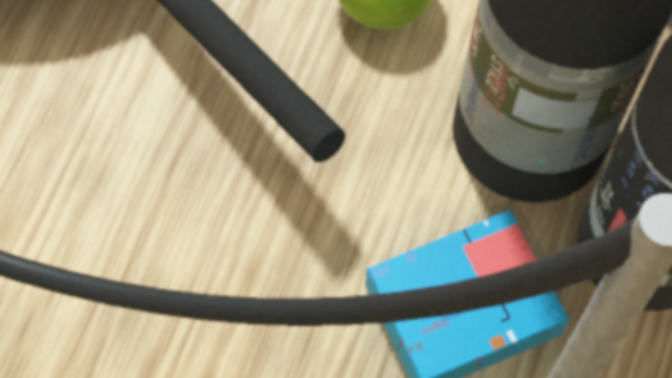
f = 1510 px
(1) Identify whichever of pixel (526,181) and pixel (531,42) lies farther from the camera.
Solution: Pixel (526,181).
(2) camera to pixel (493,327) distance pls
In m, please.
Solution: 0.771 m.
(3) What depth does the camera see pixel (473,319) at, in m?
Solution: 0.772 m.
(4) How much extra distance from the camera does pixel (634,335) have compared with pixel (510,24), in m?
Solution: 0.117 m.
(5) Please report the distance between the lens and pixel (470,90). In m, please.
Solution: 0.773 m.
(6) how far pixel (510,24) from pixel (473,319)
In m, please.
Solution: 0.167 m.
